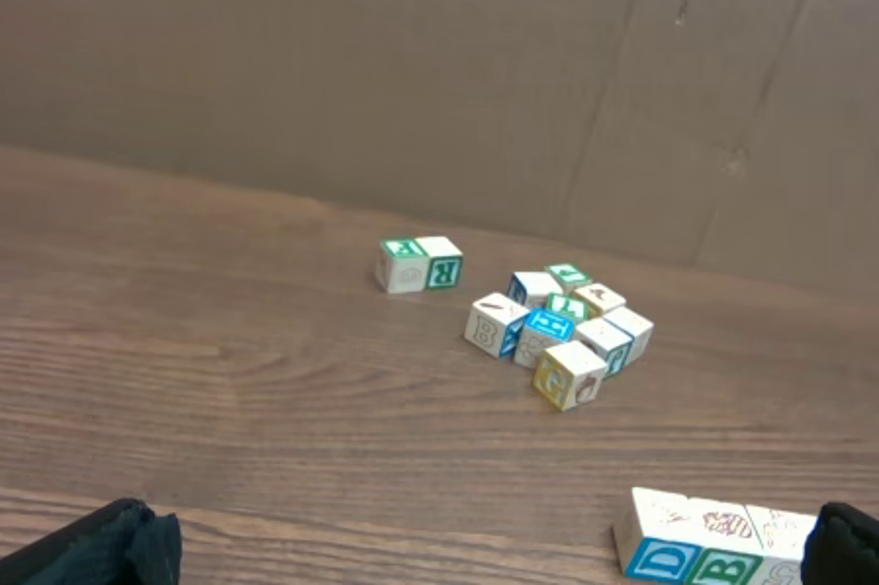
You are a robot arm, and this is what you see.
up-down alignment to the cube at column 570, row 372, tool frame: down by 13 cm
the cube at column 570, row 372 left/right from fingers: right by 6 cm
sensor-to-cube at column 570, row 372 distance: 39 cm
